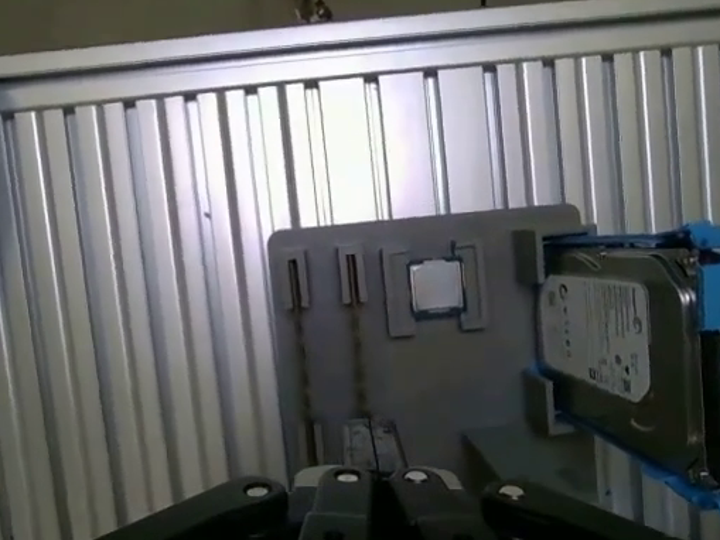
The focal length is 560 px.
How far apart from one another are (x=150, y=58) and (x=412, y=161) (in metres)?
0.18

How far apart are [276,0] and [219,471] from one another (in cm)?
103.6

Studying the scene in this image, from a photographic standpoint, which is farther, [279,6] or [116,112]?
[279,6]

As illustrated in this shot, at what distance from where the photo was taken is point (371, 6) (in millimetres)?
1132

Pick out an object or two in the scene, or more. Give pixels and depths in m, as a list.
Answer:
- ram (302, 361): 0.362 m

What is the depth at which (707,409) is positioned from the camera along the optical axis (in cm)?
23.4

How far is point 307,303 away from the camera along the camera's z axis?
34.1 centimetres

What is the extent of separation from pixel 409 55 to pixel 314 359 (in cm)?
20.8

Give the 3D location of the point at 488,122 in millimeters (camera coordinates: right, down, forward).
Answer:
(85, -98, 377)

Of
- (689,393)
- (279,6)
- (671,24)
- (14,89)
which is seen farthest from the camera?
(279,6)

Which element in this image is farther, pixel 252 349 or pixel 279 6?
pixel 279 6

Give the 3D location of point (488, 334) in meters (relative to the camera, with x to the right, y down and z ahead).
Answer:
(0.084, 0.043, 0.373)

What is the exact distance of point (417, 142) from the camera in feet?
1.22

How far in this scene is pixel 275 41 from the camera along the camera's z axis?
1.182 feet

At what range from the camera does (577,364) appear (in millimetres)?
322

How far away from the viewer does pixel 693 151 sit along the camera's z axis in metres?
0.39

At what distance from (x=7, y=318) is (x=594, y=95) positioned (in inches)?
16.47

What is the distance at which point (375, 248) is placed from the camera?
0.36 meters
